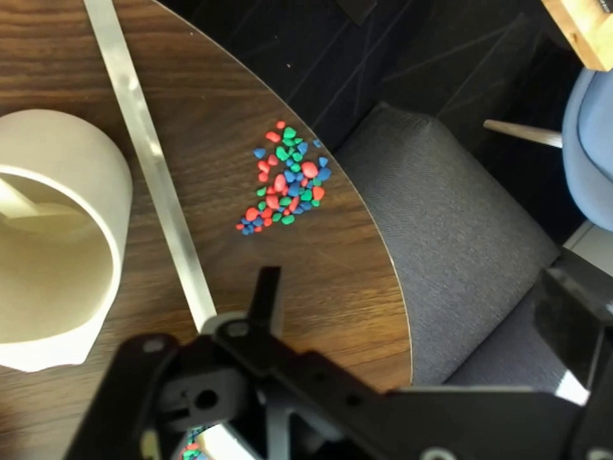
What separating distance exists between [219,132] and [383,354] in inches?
9.02

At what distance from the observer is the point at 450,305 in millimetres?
1295

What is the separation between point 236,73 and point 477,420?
226 mm

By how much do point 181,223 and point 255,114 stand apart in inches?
3.12

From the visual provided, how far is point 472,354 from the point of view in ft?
4.718

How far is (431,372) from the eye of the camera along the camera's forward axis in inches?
55.14

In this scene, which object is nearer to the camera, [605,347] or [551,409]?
[551,409]

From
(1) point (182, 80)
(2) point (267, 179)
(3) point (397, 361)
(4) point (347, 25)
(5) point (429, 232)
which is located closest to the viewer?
(1) point (182, 80)

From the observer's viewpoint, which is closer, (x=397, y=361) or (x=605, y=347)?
(x=605, y=347)

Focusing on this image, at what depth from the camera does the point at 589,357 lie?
126 millimetres

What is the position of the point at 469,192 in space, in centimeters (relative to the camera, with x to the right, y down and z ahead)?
(41.0, -9.4, 116.7)

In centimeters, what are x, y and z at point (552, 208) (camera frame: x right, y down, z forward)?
(97.3, -8.5, 182.7)

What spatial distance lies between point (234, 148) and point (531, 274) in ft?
4.261

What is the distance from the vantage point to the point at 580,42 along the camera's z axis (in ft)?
1.621

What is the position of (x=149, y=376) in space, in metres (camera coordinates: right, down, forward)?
(-0.032, 0.030, 0.097)

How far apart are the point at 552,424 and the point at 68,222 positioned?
252mm

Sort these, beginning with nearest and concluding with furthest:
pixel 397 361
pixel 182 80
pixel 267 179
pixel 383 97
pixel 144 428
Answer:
pixel 144 428 < pixel 182 80 < pixel 267 179 < pixel 397 361 < pixel 383 97

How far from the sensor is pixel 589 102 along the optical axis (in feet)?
3.823

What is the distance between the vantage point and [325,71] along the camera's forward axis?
4.446 feet

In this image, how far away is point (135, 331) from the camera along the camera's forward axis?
12.42 inches

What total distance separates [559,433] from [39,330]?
193 millimetres

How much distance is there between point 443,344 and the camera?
1.360m

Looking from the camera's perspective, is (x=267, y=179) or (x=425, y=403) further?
(x=267, y=179)
